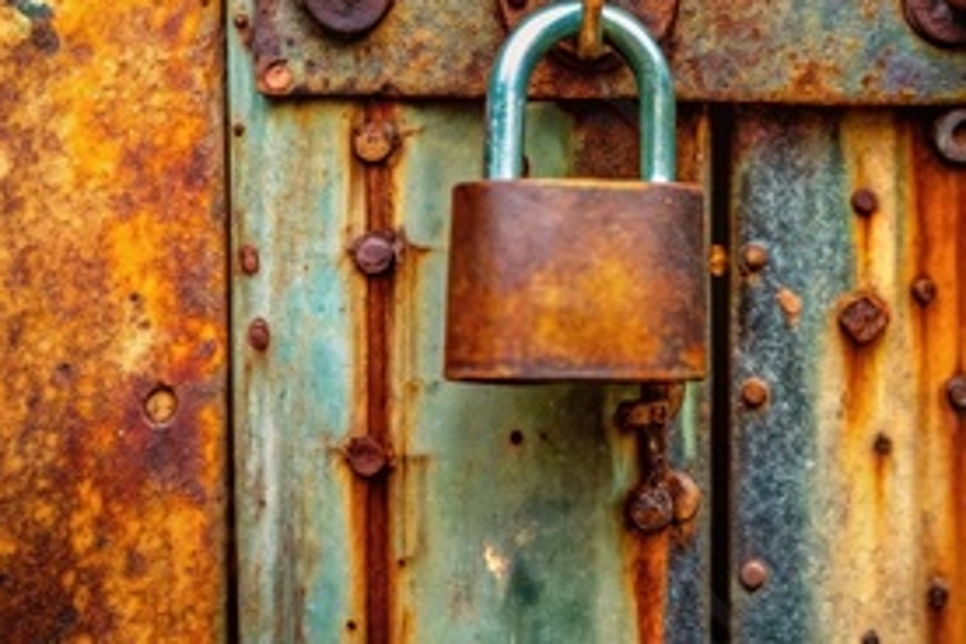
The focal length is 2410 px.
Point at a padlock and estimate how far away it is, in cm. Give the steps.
Location: (575, 239)
Endpoints: (575, 379), (579, 5)
Size in the image = sqrt((579 - 575)^2 + (379 - 5)^2) = 374 px
Physical size ≈ 7.0 cm
Depth = focal length * physical size / size in the image = 2410 * 7.0 / 374 = 45.1 cm
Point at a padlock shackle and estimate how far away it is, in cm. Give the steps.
Location: (530, 57)
Endpoints: (491, 89), (673, 92)
Size in the image = sqrt((673 - 491)^2 + (92 - 89)^2) = 182 px
Physical size ≈ 3.5 cm
Depth = focal length * physical size / size in the image = 2410 * 3.5 / 182 = 46.3 cm
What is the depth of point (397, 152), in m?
0.509
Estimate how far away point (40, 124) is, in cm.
49.7
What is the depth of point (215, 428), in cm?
50.9
